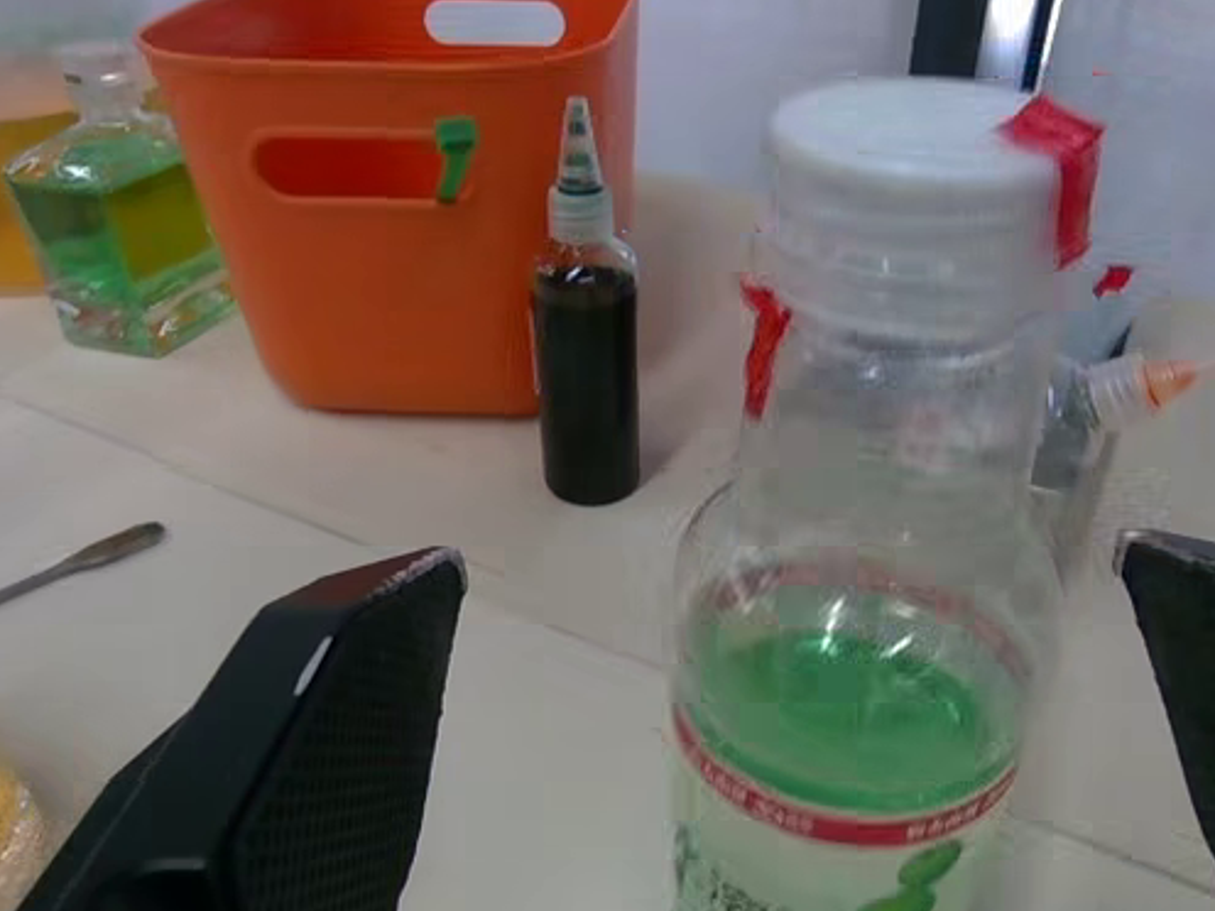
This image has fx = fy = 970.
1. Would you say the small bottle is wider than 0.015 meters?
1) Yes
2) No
1
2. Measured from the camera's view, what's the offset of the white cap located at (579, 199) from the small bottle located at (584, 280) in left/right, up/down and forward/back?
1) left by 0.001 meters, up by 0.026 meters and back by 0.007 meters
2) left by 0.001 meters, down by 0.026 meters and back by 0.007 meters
1
